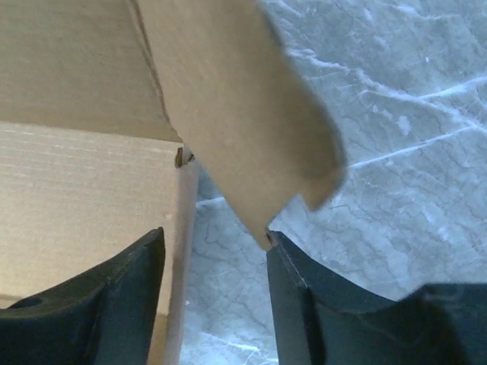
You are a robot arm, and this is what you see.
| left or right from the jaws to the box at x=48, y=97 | left |
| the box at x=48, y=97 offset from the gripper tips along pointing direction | 5.4 cm |
